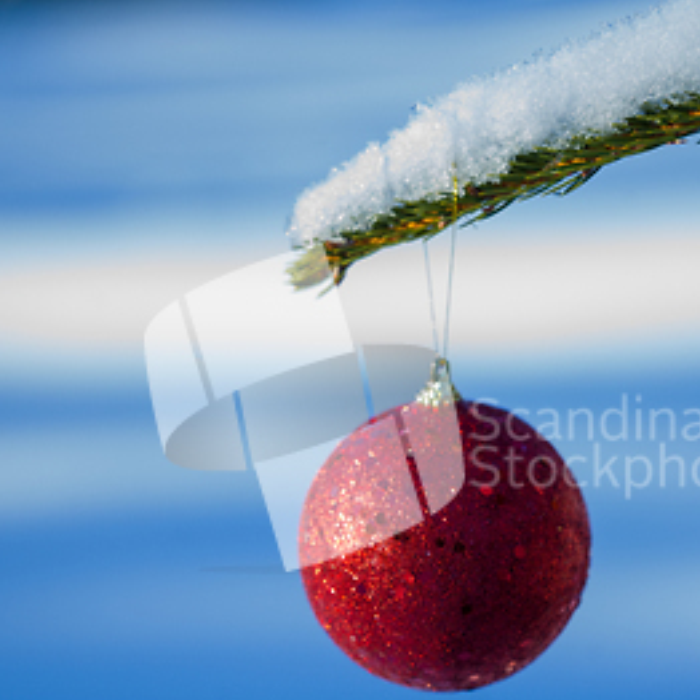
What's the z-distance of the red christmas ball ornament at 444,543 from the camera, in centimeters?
26.8 centimeters
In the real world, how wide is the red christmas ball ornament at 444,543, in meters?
0.060 meters
